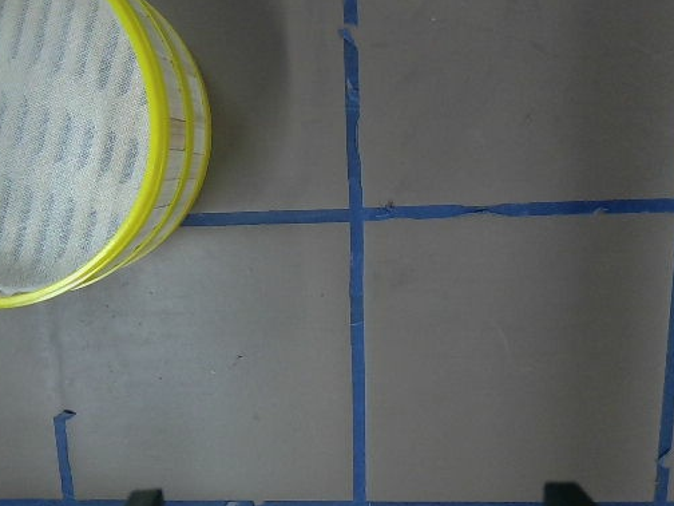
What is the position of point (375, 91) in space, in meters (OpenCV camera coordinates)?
(0.027, -0.115, 0.450)

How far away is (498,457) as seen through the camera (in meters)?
0.49

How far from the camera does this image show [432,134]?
454 millimetres

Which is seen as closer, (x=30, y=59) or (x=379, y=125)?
(x=30, y=59)

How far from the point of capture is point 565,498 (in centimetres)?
13.7

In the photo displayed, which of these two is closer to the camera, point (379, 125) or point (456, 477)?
point (379, 125)

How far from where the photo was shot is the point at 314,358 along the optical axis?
48.1 centimetres

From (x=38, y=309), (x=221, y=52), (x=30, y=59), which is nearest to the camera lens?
(x=30, y=59)

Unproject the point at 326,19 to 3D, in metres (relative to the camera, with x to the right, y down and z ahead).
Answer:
(-0.007, -0.164, 0.443)

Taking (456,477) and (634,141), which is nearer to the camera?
(634,141)

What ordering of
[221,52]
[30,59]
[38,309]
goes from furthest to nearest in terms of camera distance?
[38,309] > [221,52] > [30,59]

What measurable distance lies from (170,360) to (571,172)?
0.33 meters

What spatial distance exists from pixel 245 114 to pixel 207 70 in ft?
0.13

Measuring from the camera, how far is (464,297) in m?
0.47

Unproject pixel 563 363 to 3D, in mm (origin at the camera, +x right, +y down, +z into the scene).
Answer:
(171, 84, 477)

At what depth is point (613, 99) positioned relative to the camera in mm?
448

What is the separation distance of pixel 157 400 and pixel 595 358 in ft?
1.12

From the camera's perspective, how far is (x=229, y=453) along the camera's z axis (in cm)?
49.4

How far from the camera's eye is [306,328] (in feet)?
1.57

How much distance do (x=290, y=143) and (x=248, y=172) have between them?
3.8 centimetres

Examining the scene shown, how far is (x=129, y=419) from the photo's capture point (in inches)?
19.35

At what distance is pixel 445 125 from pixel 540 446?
10.12 inches

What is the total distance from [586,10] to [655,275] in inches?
7.65
